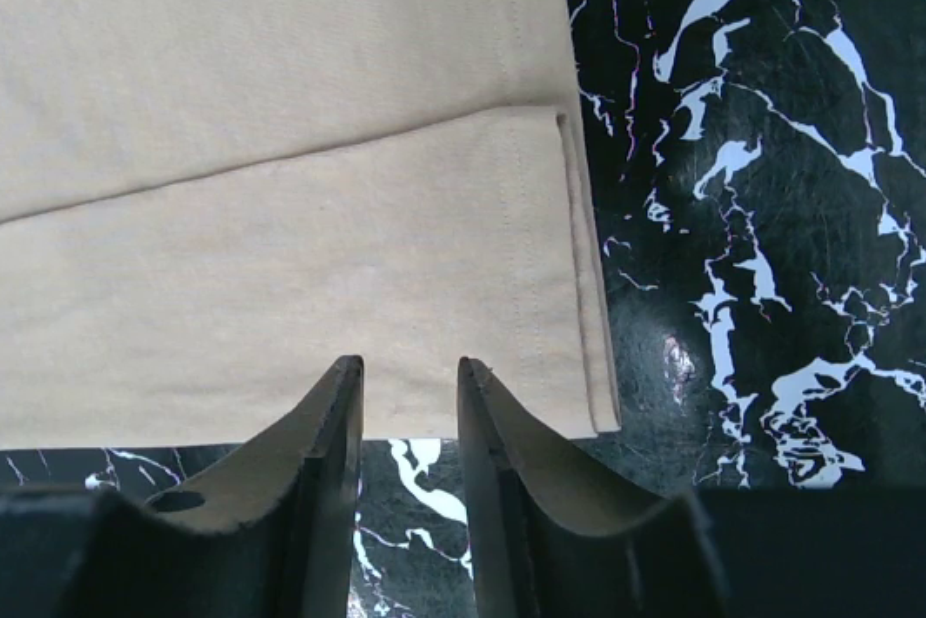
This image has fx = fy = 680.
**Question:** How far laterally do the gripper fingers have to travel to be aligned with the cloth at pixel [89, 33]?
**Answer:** left by 11.7 centimeters

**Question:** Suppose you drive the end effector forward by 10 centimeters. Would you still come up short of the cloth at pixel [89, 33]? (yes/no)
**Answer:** yes

